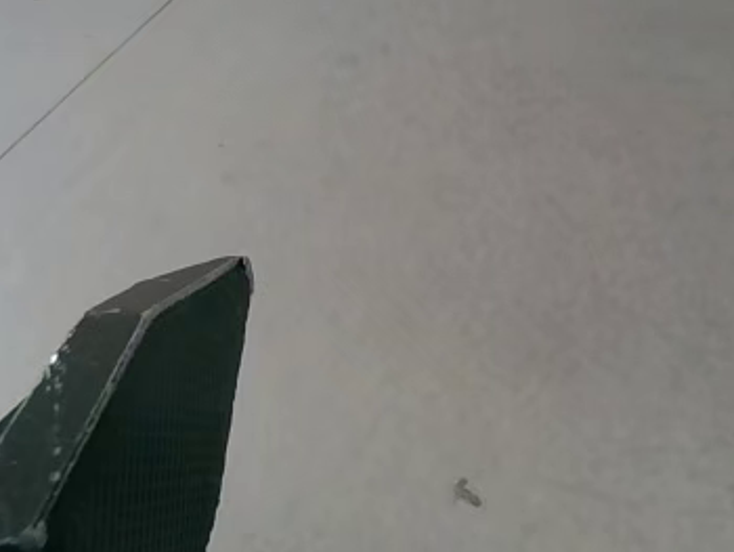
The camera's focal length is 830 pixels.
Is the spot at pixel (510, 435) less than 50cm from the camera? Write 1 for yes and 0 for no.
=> 1
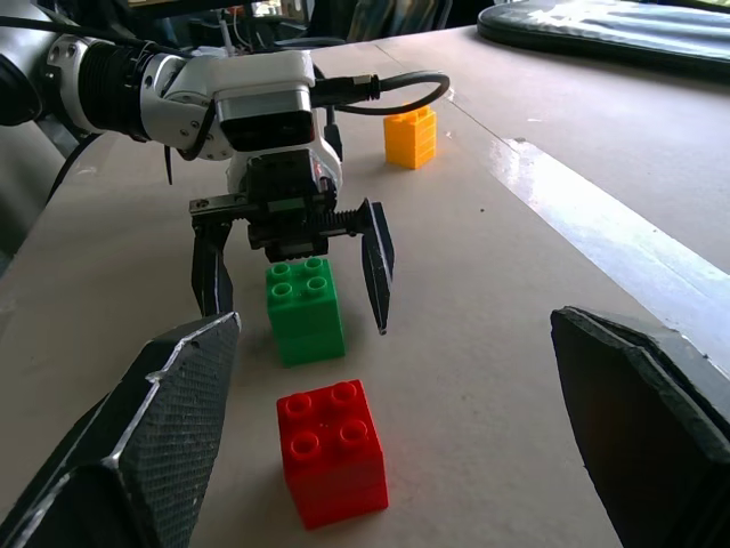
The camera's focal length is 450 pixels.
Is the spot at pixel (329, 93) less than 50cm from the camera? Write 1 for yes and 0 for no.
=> 1
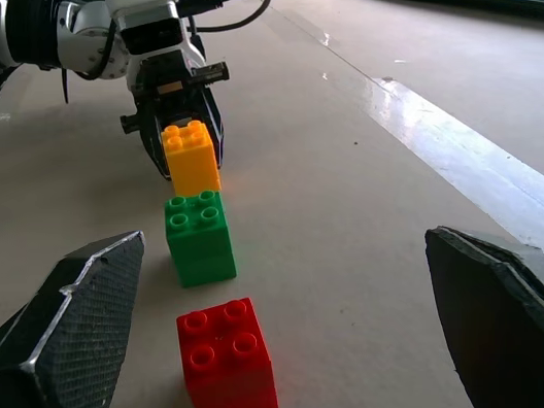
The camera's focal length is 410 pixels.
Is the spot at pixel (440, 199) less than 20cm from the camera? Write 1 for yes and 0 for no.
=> 0
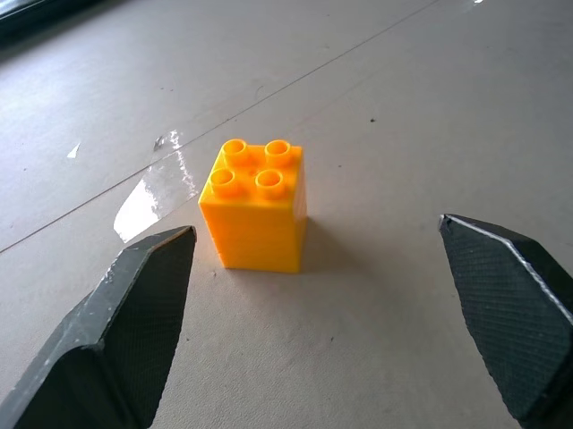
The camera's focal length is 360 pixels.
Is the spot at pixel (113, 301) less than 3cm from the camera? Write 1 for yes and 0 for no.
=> 0
